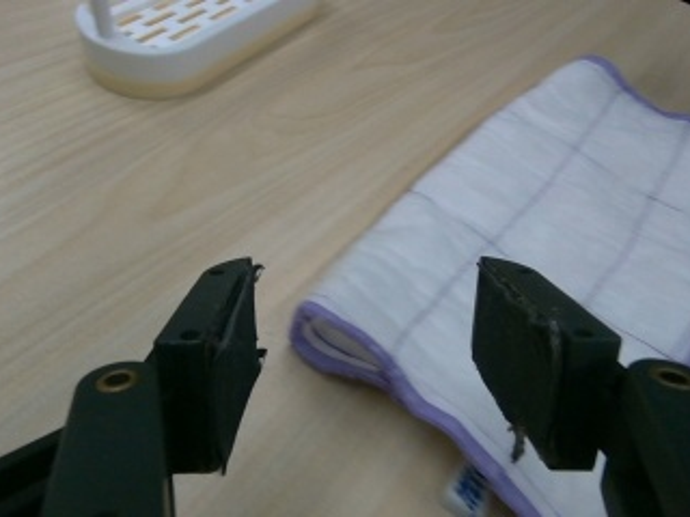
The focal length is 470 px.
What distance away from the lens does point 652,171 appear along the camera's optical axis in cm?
27.2

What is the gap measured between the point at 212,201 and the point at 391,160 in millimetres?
91

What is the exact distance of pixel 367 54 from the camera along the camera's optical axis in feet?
0.950

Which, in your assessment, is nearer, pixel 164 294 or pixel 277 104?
pixel 164 294

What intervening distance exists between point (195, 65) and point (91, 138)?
0.062 m

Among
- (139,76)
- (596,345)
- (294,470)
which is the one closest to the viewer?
(596,345)

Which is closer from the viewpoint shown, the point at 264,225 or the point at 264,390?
the point at 264,390

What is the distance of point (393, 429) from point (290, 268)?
2.80 inches

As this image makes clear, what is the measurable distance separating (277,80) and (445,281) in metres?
0.147

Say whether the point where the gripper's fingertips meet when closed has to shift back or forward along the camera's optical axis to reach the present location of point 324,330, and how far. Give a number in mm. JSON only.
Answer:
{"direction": "forward", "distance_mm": 50}

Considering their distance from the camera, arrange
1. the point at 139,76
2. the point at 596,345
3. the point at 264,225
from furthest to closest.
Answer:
the point at 139,76, the point at 264,225, the point at 596,345

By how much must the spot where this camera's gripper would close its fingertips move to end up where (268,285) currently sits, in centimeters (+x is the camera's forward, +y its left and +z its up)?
(6.4, 3.6, -0.4)

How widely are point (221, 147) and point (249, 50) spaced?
3.06 inches

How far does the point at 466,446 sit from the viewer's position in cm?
14.8

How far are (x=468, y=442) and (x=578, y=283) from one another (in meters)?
0.099

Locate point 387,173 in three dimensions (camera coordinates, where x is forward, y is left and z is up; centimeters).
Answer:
(22.7, -2.0, 4.1)

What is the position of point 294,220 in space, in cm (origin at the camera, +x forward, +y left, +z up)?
(19.8, 2.2, 1.6)

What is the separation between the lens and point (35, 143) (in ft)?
0.641

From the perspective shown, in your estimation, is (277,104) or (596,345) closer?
(596,345)

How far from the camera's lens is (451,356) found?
0.174 metres

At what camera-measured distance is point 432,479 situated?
146 millimetres

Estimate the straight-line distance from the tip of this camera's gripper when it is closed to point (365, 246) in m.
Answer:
0.082

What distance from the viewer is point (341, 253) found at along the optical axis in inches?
7.60

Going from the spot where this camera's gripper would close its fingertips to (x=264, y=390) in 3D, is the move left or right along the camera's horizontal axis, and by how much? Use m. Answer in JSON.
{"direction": "left", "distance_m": 0.033}

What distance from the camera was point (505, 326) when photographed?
8.9cm

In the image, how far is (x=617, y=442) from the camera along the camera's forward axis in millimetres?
68

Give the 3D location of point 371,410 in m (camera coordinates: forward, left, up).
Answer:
(0.156, -0.009, -0.050)
